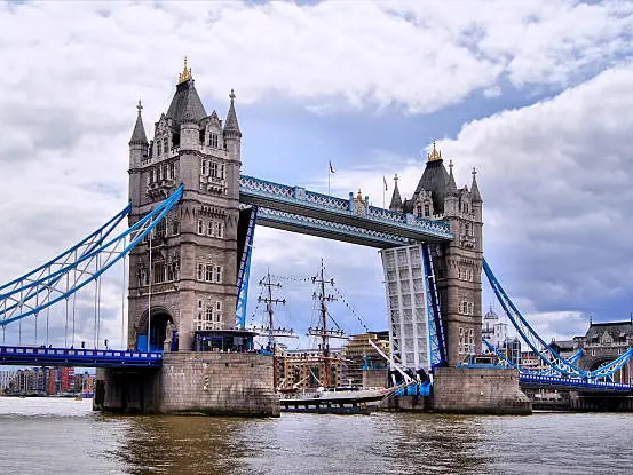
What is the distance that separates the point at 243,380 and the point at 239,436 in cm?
2315

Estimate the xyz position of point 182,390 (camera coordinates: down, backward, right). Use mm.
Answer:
(12627, -76640, -11022)

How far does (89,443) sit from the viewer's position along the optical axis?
49229mm

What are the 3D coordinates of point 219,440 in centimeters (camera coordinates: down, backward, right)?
(1105, -5079, -531)

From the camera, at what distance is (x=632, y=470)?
40903 mm

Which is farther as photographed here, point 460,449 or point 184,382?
point 184,382

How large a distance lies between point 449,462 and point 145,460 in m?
13.4

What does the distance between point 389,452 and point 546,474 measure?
10.2 m

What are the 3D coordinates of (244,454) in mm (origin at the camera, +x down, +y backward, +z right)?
(10133, -43391, -3360)

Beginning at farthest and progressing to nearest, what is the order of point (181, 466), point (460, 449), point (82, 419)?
point (82, 419) → point (460, 449) → point (181, 466)

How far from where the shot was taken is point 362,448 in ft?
163

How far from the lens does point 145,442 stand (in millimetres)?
48836

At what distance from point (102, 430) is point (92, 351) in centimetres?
1787

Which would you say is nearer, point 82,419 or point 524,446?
point 524,446

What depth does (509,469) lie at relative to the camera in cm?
3966

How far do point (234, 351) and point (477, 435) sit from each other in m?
25.6

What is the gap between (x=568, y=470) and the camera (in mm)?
40172

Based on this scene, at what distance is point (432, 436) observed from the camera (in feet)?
194

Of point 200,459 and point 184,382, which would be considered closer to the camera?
point 200,459

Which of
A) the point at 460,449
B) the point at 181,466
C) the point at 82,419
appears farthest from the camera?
the point at 82,419

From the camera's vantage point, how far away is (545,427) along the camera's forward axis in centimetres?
7583

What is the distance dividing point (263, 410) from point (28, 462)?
38609mm

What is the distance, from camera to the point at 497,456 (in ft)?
151
